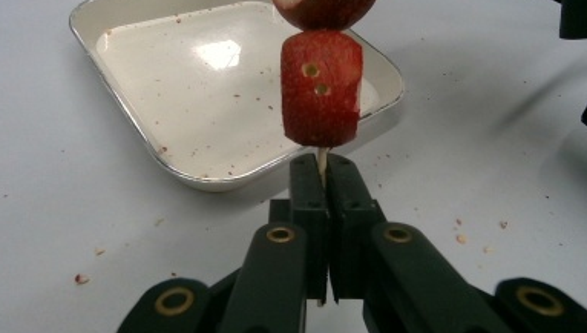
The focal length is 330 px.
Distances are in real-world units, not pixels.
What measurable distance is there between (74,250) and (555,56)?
38.5 cm

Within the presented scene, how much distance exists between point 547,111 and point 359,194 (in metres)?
0.237

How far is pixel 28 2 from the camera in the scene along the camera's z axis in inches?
7.89

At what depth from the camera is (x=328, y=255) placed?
0.081 metres

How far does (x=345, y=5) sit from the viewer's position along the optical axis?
0.082 meters

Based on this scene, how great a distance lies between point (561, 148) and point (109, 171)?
266mm

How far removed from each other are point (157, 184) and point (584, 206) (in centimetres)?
22.8

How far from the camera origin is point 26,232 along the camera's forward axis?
4.76 inches

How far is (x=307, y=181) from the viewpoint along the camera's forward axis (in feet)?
0.292

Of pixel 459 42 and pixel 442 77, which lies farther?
pixel 459 42

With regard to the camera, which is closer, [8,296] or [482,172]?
[8,296]

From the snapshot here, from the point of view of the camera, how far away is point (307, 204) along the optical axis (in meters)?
0.079

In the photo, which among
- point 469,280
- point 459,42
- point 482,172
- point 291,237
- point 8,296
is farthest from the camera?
point 459,42

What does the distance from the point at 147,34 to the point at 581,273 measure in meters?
0.264

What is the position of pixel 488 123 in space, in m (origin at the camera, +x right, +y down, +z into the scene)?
(0.127, -0.028, 0.219)

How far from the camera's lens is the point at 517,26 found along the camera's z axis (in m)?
0.323

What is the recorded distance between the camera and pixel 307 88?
3.22 inches

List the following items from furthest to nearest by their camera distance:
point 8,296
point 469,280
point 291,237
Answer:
point 469,280 > point 8,296 > point 291,237

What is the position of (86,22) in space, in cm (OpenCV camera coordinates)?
(-11.6, -8.0, 18.1)

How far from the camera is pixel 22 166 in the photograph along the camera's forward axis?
0.446ft

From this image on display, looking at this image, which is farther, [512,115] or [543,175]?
[512,115]

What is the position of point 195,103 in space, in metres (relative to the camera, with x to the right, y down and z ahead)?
(-0.052, -0.033, 0.173)

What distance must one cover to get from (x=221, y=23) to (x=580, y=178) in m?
0.245
